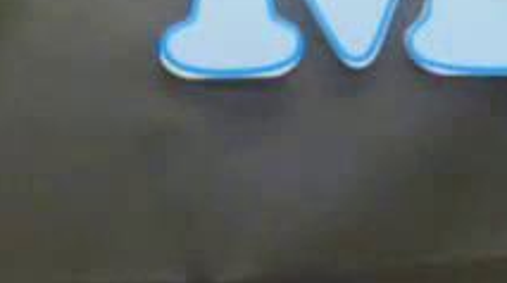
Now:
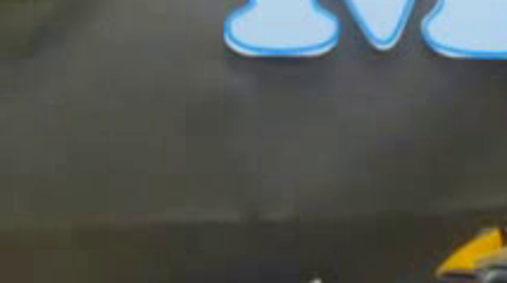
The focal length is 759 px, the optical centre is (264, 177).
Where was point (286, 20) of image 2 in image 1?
[237, 33]
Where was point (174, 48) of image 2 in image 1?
[103, 72]
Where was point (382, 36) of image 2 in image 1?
[355, 51]
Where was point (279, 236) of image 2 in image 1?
out of view
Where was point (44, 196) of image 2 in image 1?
out of view
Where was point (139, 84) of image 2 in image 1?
[57, 116]
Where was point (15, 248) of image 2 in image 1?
out of view
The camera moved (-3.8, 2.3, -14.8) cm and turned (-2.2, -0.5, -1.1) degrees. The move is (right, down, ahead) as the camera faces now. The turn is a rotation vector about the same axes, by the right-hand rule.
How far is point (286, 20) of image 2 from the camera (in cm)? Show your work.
In image 1: (237, 33)
Lens distortion: too large to triangulate
Depth ≈ 77.8 cm
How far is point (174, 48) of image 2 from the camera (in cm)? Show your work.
In image 1: (103, 72)
Lens distortion: too large to triangulate
Depth ≈ 76.4 cm
